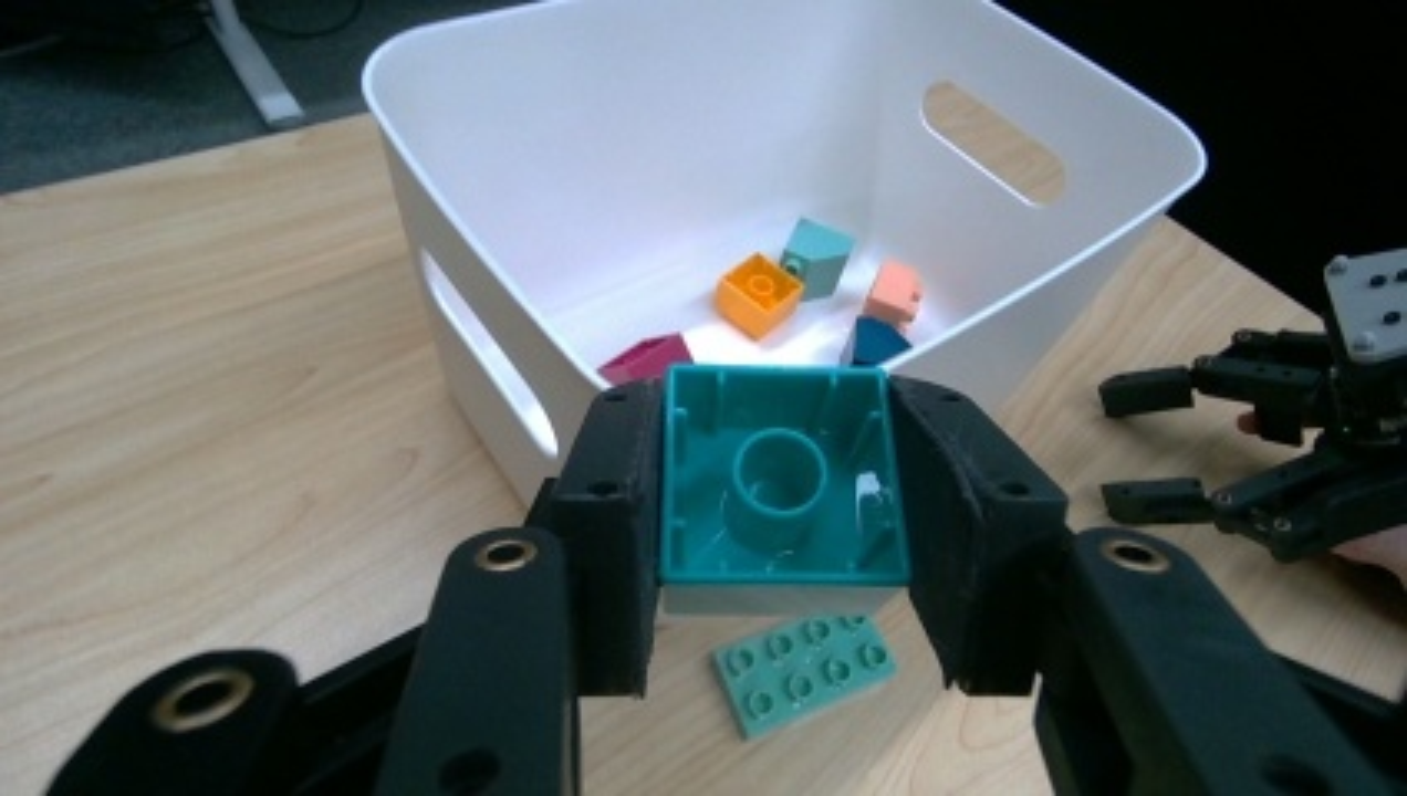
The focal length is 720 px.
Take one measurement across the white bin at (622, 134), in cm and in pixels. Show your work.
True size ≈ 28.2 cm
Edge pixels: (420, 273), (1183, 126)
Size in the image = sqrt((1183 - 420)^2 + (273 - 126)^2) = 777 px
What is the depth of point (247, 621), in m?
0.252
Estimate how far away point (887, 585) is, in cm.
8.8
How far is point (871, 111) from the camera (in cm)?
37.2
